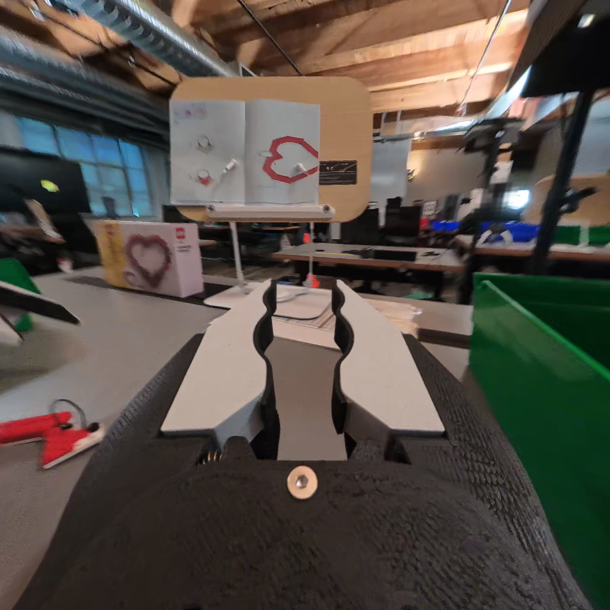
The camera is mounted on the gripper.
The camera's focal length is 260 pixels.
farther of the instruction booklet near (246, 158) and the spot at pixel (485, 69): The spot at pixel (485, 69).
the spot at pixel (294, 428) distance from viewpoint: 20.5 centimeters.
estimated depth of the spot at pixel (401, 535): 4.3 centimeters.
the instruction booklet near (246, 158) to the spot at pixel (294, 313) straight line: 27.3 centimeters.
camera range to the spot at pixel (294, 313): 43.0 centimeters.
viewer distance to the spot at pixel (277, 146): 42.8 centimeters.
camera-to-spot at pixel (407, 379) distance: 7.6 centimeters.
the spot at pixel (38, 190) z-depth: 448.9 centimeters.
